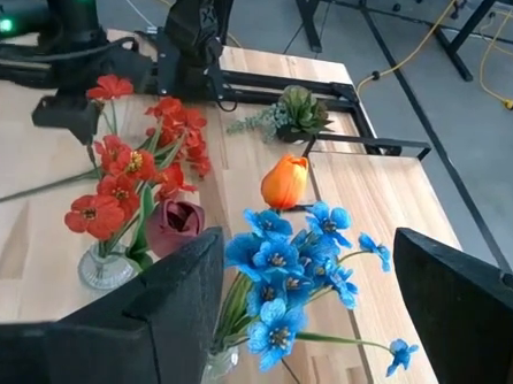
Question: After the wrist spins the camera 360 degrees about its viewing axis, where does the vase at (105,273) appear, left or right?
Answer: left

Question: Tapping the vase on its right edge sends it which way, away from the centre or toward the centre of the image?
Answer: away from the centre

